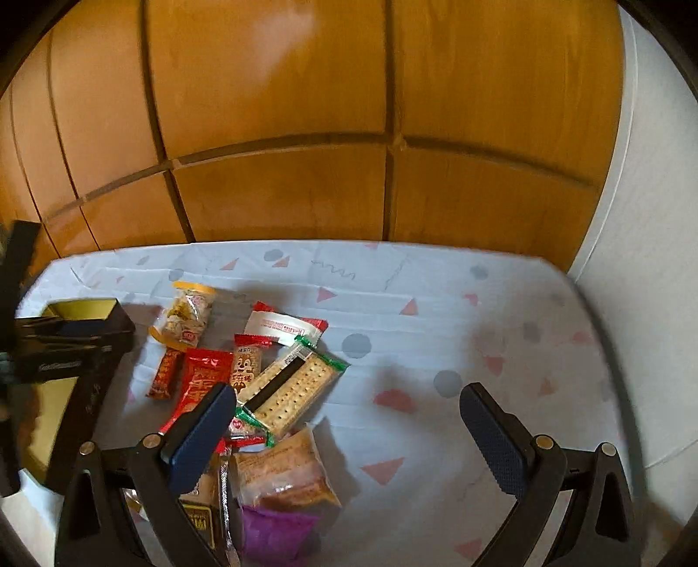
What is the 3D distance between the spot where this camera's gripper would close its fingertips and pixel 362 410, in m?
0.115

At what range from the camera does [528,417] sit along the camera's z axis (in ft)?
0.666

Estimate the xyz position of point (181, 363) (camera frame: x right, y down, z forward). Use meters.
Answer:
(-0.187, 0.067, 0.257)

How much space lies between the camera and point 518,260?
37.4 centimetres

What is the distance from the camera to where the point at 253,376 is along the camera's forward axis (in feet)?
0.753

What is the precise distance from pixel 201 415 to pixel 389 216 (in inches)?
15.05

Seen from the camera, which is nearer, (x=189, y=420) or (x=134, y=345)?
(x=189, y=420)

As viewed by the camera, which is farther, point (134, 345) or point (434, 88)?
point (134, 345)

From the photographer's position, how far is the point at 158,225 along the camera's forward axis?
1.451 feet

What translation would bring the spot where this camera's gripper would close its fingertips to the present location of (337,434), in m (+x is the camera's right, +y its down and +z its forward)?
(-0.009, 0.075, 0.083)

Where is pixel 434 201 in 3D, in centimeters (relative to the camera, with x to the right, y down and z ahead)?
(13.1, -15.4, 36.7)

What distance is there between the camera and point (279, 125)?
30.7 cm

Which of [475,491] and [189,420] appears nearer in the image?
[189,420]

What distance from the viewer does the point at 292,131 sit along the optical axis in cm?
31.4

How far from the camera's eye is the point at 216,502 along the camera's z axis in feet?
0.489

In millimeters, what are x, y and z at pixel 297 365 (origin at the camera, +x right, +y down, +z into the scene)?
(-45, 55, 234)

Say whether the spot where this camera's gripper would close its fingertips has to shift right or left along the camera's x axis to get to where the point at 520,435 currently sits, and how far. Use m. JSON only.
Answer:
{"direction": "right", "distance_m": 0.053}

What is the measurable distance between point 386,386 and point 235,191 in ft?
1.222

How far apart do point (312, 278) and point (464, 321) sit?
0.200 m

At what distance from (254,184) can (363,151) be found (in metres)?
0.177

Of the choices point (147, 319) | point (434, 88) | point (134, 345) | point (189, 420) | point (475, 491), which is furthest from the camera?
point (147, 319)

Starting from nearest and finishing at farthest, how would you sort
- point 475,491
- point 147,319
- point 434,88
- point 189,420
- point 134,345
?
1. point 189,420
2. point 475,491
3. point 434,88
4. point 134,345
5. point 147,319

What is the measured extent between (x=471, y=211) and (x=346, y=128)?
22.4 cm

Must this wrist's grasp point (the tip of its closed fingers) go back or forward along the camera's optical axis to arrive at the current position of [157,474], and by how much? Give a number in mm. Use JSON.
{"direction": "back", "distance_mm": 83}

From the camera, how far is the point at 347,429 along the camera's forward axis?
215mm

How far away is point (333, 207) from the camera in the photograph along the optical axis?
397 millimetres

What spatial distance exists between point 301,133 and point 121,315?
350 mm
